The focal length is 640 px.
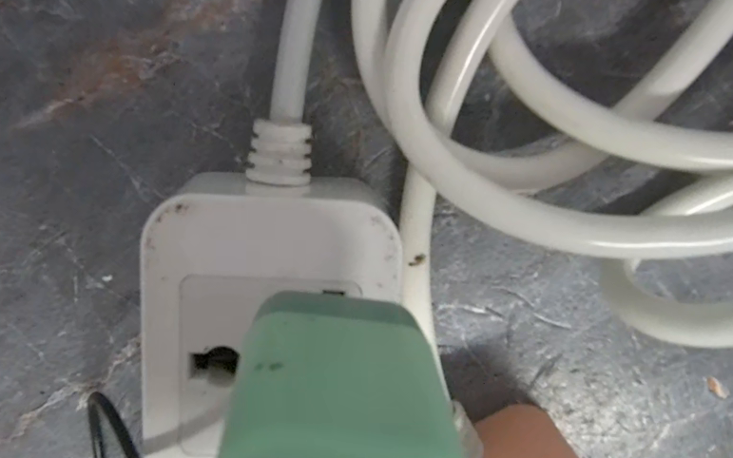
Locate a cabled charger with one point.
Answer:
(333, 443)

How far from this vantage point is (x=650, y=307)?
12.7 centimetres

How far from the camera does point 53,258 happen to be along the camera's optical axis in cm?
14.2

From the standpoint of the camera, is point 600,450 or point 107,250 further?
point 600,450

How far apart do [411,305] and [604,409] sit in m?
0.058

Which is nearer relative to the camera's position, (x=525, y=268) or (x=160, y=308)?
(x=160, y=308)

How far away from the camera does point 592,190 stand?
15.2 cm

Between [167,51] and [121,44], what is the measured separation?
1.0cm

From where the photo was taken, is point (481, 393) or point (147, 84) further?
point (481, 393)

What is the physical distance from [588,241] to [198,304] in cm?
7.4

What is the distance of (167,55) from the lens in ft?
0.449

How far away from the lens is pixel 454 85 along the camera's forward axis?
0.436 feet

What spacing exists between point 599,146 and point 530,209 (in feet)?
0.070

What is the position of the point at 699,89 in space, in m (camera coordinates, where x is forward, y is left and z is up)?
(0.150, -0.073, 0.029)

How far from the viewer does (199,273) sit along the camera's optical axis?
0.120 meters

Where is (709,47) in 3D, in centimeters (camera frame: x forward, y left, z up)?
(13.1, -6.6, 3.3)

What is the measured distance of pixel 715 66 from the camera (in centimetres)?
15.0

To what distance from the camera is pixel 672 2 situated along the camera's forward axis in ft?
0.477
